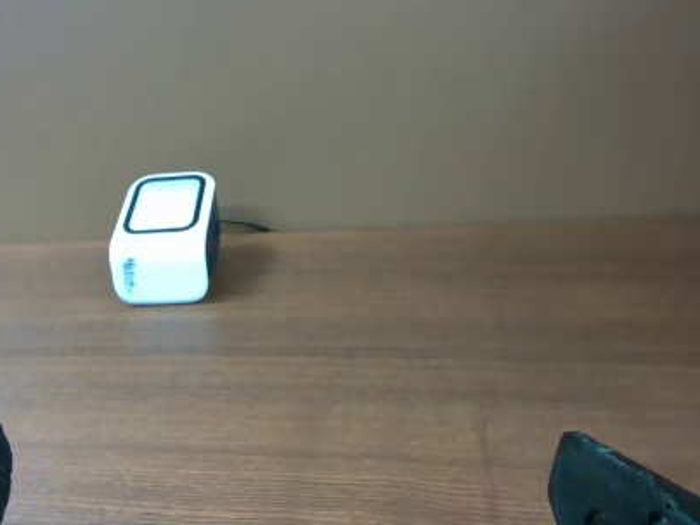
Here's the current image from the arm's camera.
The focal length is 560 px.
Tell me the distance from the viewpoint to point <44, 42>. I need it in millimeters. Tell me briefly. Estimated at 542mm.
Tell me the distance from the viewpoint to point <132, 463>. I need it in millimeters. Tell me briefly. Estimated at 335mm.
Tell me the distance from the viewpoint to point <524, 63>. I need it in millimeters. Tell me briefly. Estimated at 559mm.
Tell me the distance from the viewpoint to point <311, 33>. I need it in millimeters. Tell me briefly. Estimated at 543mm.
